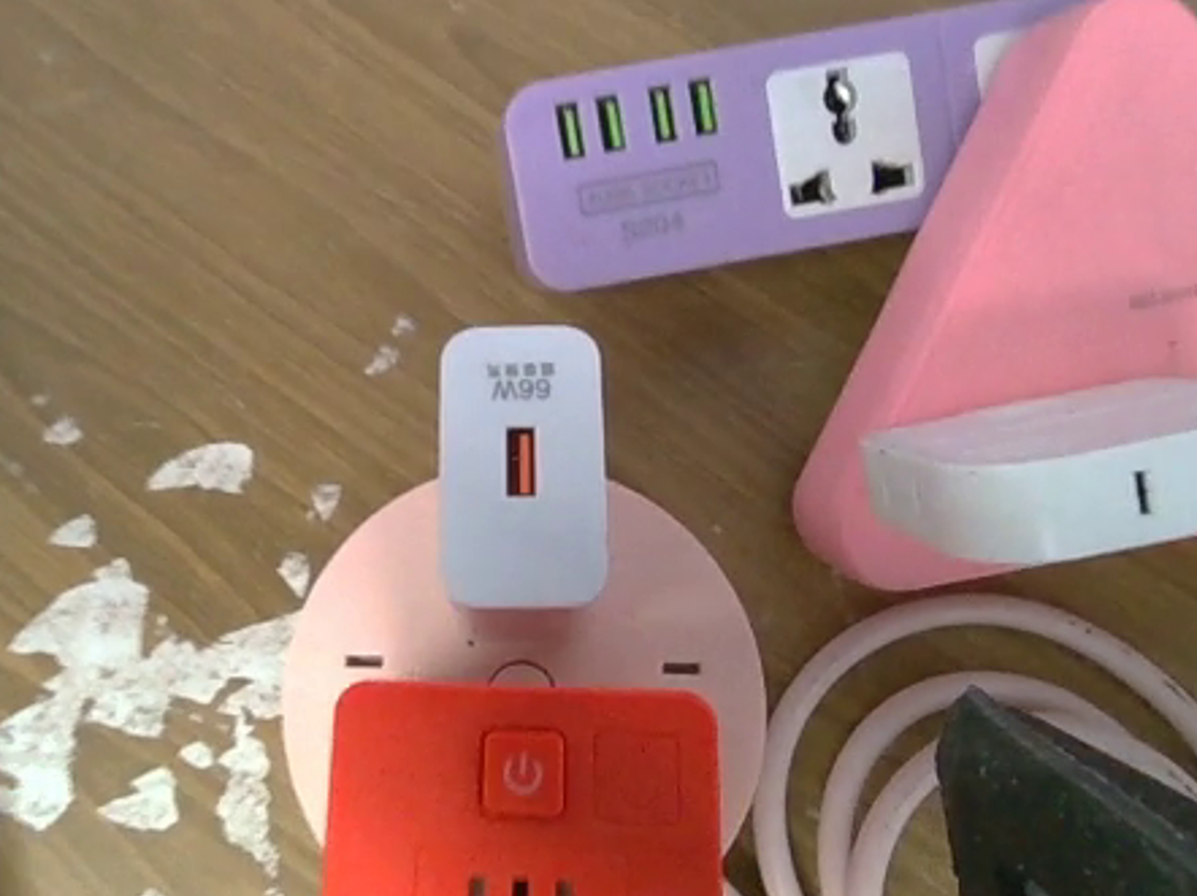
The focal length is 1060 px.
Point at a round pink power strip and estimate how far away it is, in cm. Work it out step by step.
Position in the image: (664, 623)
Edges: (288, 657), (759, 669)
Size in the image = sqrt((759 - 288)^2 + (669 - 657)^2) = 471 px
Actual size ≈ 9.8 cm
Depth = focal length * actual size / size in the image = 1060 * 9.8 / 471 = 22.1 cm
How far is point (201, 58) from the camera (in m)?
0.305
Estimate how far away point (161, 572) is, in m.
0.260
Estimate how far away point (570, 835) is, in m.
0.155
